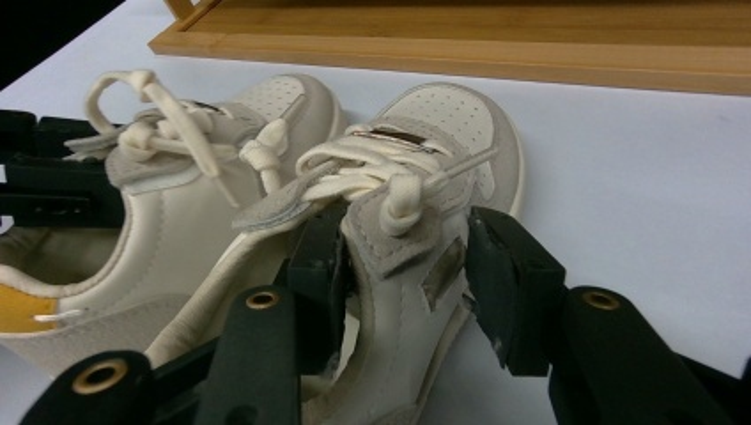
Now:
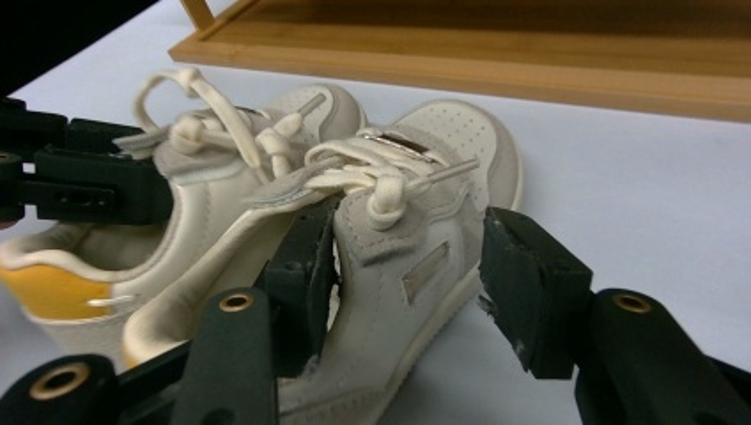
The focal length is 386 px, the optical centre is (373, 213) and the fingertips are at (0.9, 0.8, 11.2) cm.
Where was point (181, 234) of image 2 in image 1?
[132, 246]
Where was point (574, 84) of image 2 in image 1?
[571, 61]
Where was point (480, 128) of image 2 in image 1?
[474, 109]
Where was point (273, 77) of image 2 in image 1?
[255, 66]
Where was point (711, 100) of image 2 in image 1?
[714, 73]
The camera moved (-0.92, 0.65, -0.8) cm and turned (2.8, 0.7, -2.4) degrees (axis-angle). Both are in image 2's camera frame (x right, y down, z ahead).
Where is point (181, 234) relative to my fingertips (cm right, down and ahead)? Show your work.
In image 1: (132, 246)
Lens distortion: small
Without the rotation = (132, 246) rotated by (-2.8, -0.7, 2.4) degrees = (123, 255)
Disparity in x = 123 - 181 = -58 px
Pixels from centre = 123 - 373 = -250 px
Depth = (focal length * move right - pixels from centre * move ahead) / disparity = (386 * (-0.92) - (-250) * (-0.8)) / (-58) = (-355.12 - 200) / (-58) = -555.12 / (-58) = 9.6 cm
Right of the camera = (x - centre x) * depth / focal length = (181 - 373) * 9.6 / 386 = -4.8 cm
Down from the camera = (y - centre y) * depth / focal length = (234 - 213) * 9.6 / 386 = 0.5 cm
Offset = (right, down, depth) - fingertips = (-4.8, 0.5, 9.6) - (0.9, 0.8, 11.2) = (-5.7, -0.3, -1.6) cm
Between the fingers? no
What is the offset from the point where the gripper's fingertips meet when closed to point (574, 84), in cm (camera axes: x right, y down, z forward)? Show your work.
In image 1: (571, 61)
Lens distortion: small
Without the rotation = (571, 61) rotated by (-2.8, -0.7, 2.4) degrees = (567, 91)
Disparity in x = 567 - 574 = -7 px, too small to triangulate
Depth ~ 19.8 cm
Right of the camera = (x - centre x) * depth / focal length = (574 - 373) * 19.8 / 386 = 10.3 cm
Down from the camera = (y - centre y) * depth / focal length = (84 - 213) * 19.8 / 386 = -6.6 cm
Offset = (right, down, depth) - fingertips = (10.3, -6.6, 19.8) - (0.9, 0.8, 11.2) = (9.4, -7.4, 8.6) cm
Between the fingers? no
